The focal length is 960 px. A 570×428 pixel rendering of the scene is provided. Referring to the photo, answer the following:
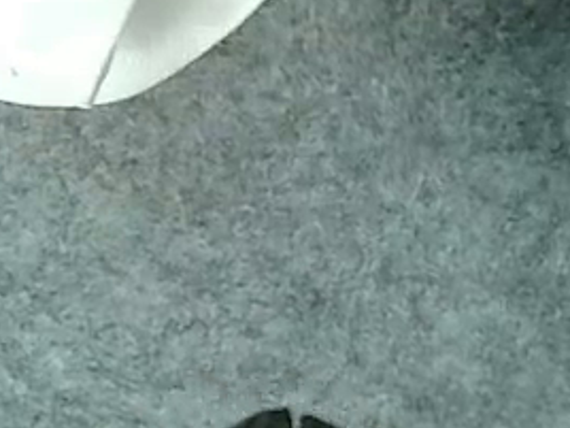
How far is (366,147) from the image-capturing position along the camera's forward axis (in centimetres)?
20.5

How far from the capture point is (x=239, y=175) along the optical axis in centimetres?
21.0

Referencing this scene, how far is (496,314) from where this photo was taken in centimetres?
21.1

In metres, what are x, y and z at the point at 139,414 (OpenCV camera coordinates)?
(-0.035, 0.048, 0.228)

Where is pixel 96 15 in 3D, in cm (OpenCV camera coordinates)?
(-2.9, -3.0, 15.3)

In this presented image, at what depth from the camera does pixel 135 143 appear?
0.211m

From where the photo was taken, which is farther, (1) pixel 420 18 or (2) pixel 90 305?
(2) pixel 90 305

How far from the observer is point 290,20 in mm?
201

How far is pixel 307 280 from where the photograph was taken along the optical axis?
0.215 m

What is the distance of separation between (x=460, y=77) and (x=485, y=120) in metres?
0.010

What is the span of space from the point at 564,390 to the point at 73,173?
120 millimetres

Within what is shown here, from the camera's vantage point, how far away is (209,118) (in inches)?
8.19

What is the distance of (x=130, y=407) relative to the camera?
22.8 cm

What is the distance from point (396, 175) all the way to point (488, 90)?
26 millimetres

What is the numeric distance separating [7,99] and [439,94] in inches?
3.49

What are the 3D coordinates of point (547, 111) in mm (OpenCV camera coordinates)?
(55, -21, 198)

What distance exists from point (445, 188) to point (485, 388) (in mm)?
48

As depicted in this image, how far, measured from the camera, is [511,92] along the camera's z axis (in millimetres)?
198

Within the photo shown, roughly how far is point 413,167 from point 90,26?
79 millimetres

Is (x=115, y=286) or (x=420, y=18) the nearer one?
(x=420, y=18)
